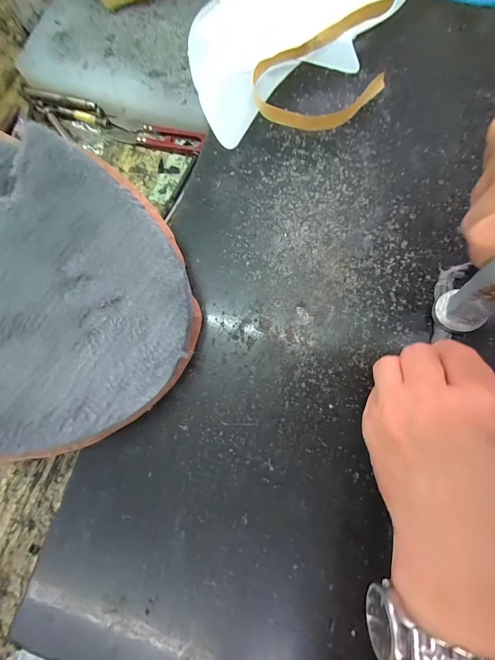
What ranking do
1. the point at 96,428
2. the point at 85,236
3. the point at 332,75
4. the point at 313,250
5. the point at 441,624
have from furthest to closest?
the point at 332,75 → the point at 313,250 → the point at 85,236 → the point at 96,428 → the point at 441,624

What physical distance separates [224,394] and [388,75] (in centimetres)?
31.4

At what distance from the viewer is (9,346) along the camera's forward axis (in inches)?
6.78

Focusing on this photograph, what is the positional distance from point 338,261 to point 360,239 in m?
0.03

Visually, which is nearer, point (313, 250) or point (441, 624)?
point (441, 624)

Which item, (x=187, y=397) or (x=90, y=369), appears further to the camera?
(x=187, y=397)

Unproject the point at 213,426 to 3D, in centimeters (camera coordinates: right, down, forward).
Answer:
(-2.4, 6.8, 19.1)

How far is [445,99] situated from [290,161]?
0.15 m

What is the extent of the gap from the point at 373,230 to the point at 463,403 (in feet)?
0.49

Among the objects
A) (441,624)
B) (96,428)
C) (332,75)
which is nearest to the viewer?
(441,624)

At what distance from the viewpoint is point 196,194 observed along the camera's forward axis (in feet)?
0.76

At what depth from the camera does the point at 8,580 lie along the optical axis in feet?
0.67

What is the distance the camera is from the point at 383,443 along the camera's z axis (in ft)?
0.45

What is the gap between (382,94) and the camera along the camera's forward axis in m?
0.24

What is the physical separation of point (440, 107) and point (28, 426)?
15.52 inches

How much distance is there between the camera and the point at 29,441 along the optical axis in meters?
0.15

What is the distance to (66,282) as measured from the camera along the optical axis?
18.1 cm

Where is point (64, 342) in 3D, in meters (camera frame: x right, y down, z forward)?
(-0.116, 0.008, 0.172)

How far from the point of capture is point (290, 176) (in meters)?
0.23

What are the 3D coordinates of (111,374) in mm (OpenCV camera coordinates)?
(-84, 28, 170)

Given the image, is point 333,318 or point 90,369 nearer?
point 90,369

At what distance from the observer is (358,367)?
195 millimetres

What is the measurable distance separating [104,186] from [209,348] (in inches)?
5.23
